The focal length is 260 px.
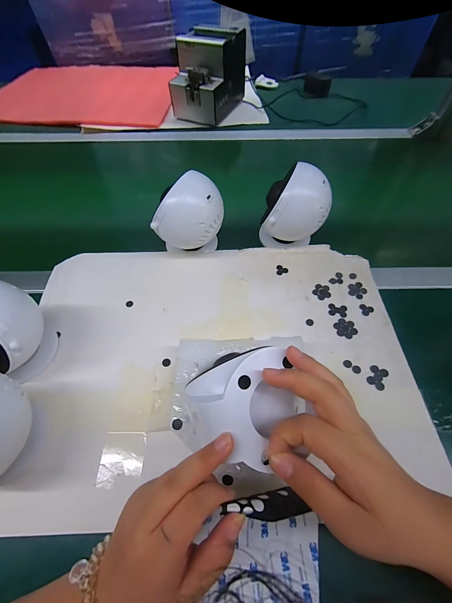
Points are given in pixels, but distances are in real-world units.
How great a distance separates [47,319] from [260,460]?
335 mm

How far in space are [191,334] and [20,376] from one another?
8.25 inches

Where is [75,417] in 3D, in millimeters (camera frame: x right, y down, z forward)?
(-169, 131, 293)

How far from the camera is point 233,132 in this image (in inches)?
26.76

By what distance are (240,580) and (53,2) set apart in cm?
135.3

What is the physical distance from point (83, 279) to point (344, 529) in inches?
15.91

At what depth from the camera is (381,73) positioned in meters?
0.91

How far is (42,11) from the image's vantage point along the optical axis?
2.574 ft

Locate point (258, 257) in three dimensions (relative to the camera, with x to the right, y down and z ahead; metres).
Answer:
(0.052, -0.071, 0.417)

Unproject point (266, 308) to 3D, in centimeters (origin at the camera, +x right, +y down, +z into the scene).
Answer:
(5.9, 1.0, 37.5)

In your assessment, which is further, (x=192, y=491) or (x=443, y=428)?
(x=443, y=428)

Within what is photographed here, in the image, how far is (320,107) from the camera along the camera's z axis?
0.69 m

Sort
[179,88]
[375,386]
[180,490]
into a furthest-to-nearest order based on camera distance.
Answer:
[179,88] → [375,386] → [180,490]

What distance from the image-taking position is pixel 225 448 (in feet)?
0.56

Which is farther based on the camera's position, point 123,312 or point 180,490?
point 123,312

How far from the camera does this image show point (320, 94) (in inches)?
29.36

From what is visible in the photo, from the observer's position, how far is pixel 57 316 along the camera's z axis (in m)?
0.36

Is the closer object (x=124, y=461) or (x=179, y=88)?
(x=124, y=461)

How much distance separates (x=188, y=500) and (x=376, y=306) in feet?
1.10

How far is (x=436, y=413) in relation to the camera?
29.7 centimetres

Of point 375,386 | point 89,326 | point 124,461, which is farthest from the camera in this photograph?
point 89,326

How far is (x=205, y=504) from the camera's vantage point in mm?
162

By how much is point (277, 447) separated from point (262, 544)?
12.4 cm
